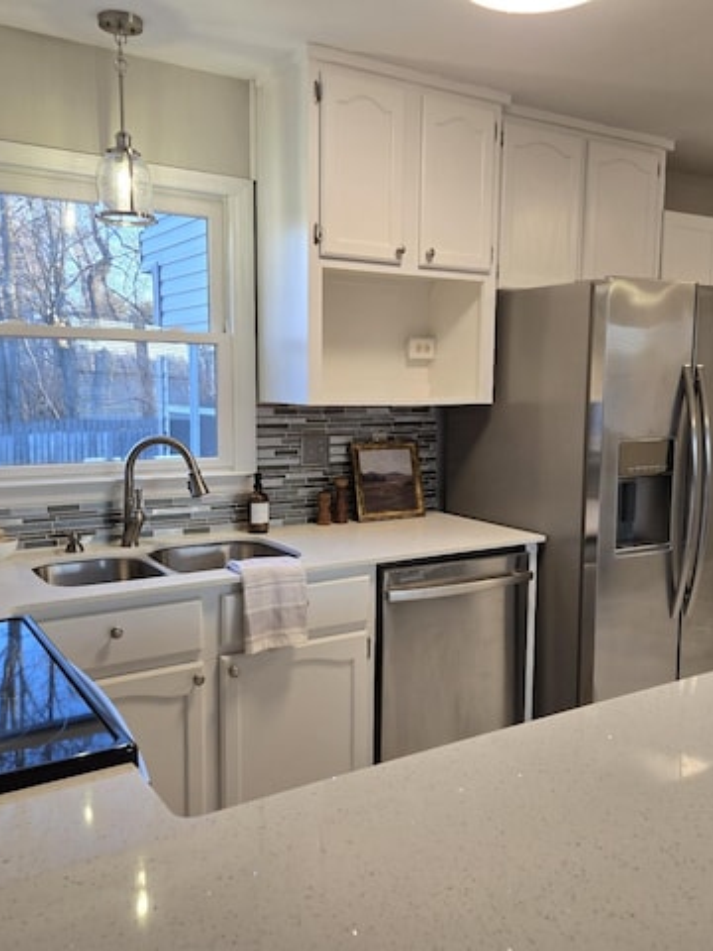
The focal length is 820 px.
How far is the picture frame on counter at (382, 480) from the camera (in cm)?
314.3
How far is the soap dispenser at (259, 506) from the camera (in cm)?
281.2
